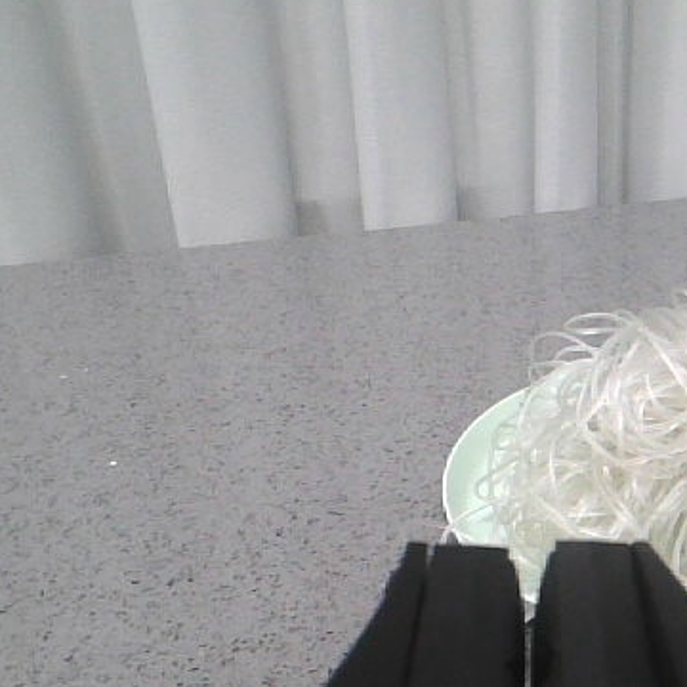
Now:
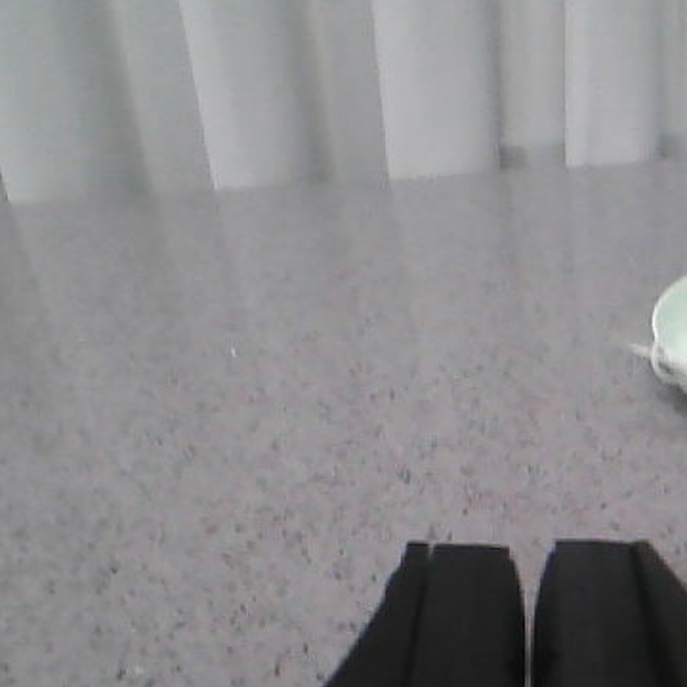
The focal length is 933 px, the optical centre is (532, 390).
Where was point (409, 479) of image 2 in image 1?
out of view
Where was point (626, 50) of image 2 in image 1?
[416, 121]
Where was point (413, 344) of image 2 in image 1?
[206, 501]
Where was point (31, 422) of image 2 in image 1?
out of view
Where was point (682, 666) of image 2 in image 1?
on the gripper
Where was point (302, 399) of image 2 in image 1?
[90, 589]
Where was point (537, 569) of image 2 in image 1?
out of view
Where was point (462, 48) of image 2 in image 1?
[247, 120]
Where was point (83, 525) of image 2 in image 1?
out of view
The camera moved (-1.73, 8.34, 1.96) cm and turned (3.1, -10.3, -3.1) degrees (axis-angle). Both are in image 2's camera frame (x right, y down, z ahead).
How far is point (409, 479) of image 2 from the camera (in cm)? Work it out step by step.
Match in image 1: out of view, so can't triangulate
Depth: about 29.4 cm
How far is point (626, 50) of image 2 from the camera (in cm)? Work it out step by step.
Match in image 1: (416, 121)
Lens distortion: small
With the camera's turn undone = (416, 121) rotated by (-3.1, 10.3, 3.1) degrees = (598, 175)
Disparity in y = 175 - 50 = 125 px
Pixels from centre = 175 - 390 = -215 px
Depth = (focal length * move down - pixels from centre * move ahead) / disparity = (933 * 8.34 - (-215) * 1.96) / 125 = (7781.22 - (-421.4)) / 125 = 8202.62 / 125 = 65.6 cm
